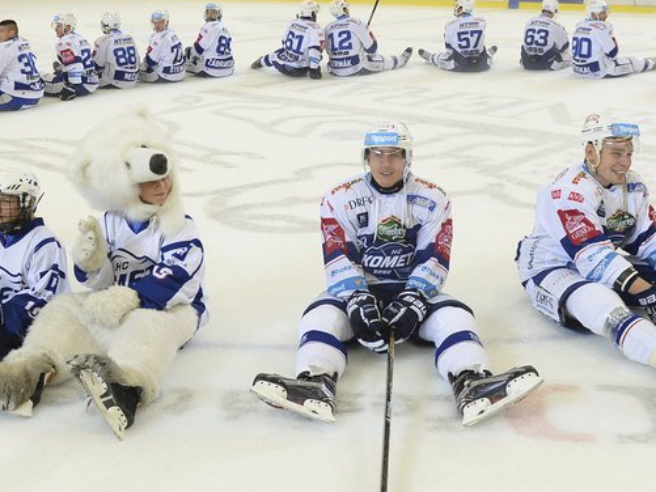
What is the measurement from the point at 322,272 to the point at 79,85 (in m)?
8.13

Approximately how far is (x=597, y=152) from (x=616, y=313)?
0.85 meters

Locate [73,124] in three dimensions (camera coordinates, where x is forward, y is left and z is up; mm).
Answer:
(11724, 3066, 1464)

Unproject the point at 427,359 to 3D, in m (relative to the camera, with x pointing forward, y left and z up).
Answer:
(5.08, -0.52, -0.58)

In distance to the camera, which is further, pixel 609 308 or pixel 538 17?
pixel 538 17

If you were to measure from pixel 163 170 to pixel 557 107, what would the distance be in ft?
27.1

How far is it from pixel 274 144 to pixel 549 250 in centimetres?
547

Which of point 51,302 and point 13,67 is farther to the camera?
point 13,67

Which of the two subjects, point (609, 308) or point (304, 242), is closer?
point (609, 308)

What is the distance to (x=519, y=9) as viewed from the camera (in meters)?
23.3

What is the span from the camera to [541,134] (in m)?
10.5

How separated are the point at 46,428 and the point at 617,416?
258 cm

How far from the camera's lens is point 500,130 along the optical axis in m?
10.8

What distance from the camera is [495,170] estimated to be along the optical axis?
903 cm

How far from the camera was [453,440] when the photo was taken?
14.0 feet

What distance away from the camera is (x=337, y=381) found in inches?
187

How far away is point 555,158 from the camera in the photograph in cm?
938

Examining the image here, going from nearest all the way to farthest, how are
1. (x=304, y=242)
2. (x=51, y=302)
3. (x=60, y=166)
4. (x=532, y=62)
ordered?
(x=51, y=302), (x=304, y=242), (x=60, y=166), (x=532, y=62)

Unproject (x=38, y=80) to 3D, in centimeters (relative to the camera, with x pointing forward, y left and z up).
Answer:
(1291, 385, 221)

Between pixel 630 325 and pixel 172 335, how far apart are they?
2242 millimetres

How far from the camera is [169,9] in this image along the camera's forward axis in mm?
26455

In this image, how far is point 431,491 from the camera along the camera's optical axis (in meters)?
3.88

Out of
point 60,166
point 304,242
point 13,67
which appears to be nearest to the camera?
point 304,242
